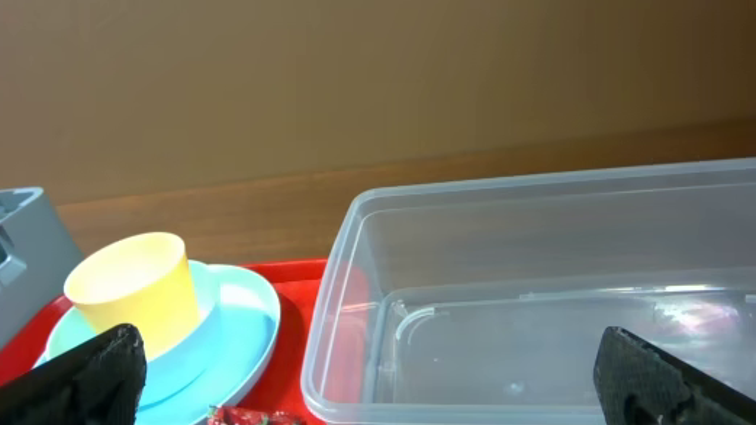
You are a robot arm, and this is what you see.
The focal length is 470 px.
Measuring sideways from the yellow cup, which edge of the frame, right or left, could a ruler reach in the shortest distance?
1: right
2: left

2

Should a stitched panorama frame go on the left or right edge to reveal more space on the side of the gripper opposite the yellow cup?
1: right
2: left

1

